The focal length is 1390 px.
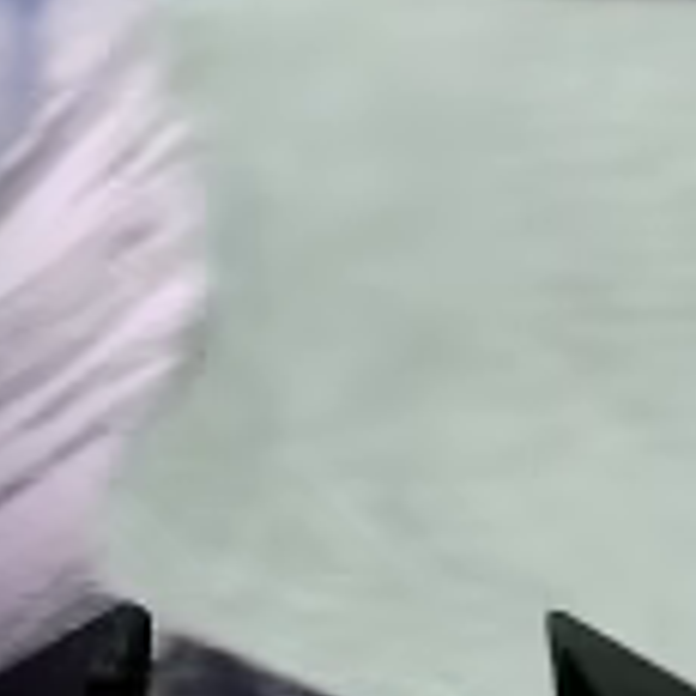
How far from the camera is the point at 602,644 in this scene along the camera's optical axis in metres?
0.179

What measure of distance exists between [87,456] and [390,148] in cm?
15.3

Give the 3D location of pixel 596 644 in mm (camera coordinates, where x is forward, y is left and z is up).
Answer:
(179, -32, -39)

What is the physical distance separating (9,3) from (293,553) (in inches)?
7.50

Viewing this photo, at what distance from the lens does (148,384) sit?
42.8cm

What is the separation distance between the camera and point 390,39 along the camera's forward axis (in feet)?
1.184

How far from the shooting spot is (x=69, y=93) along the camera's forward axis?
0.425m

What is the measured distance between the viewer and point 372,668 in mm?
397

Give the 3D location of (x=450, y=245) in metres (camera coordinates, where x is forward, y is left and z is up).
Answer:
(0.361, -0.026, 0.026)

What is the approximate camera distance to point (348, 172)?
0.374 meters

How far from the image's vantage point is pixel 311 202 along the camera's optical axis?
38.2cm

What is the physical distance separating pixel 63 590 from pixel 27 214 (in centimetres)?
12.7

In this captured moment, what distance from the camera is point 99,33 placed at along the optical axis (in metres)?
0.415

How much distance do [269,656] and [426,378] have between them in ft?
0.356

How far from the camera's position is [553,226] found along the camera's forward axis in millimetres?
344

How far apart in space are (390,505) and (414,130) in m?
0.102

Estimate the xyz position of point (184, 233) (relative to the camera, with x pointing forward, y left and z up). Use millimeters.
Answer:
(409, 48, 34)

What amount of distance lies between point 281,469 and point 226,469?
21 mm
